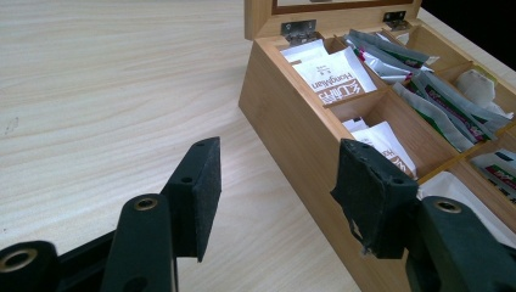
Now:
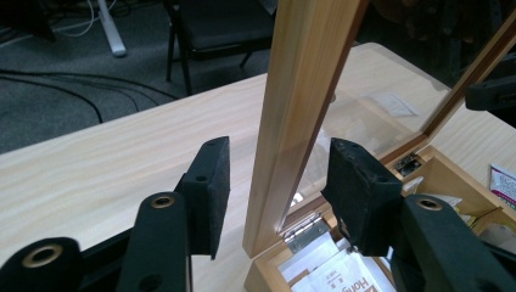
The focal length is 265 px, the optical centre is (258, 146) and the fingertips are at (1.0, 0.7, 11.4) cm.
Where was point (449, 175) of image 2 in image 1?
[434, 40]
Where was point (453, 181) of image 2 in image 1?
[436, 44]
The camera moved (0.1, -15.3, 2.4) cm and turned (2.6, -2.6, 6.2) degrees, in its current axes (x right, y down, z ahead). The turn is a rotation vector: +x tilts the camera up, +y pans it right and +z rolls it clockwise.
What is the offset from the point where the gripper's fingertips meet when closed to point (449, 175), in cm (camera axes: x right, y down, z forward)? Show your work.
Match in image 1: (434, 40)
Lens distortion: small
Corrected for the turn = (434, 40) rotated by (-2.6, 2.6, -6.2) degrees = (436, 32)
Shift in y = 32 - 175 = -143 px
Pixels from centre = 32 - 146 = -114 px
Depth = (focal length * move down - pixels from centre * move ahead) / shift = (265 * (-15.3) - (-114) * 2.4) / (-143) = (-4054.5 - (-273.6)) / (-143) = -3780.9 / (-143) = 26.4 cm
Right of the camera ~ 19.3 cm
Down from the camera ~ 3.0 cm
From the fingertips = (right, down, depth) - fingertips = (19.3, 3.0, 26.4) - (1.0, 0.7, 11.4) = (18.3, 2.3, 15.0) cm
Would the fingertips close on that exact spot? no
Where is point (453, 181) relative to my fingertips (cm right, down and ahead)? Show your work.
Match in image 1: (436, 44)
Lens distortion: small
Corrected for the turn = (436, 44) rotated by (-2.6, 2.6, -6.2) degrees = (439, 35)
Shift in y = 35 - 181 = -146 px
Pixels from centre = 35 - 146 = -111 px
Depth = (focal length * move down - pixels from centre * move ahead) / shift = (265 * (-15.3) - (-111) * 2.4) / (-146) = (-4054.5 - (-266.4)) / (-146) = -3788.1 / (-146) = 25.9 cm
Right of the camera ~ 19.3 cm
Down from the camera ~ 3.5 cm
From the fingertips = (right, down, depth) - fingertips = (19.3, 3.5, 25.9) - (1.0, 0.7, 11.4) = (18.3, 2.8, 14.5) cm
Would the fingertips close on that exact spot? no
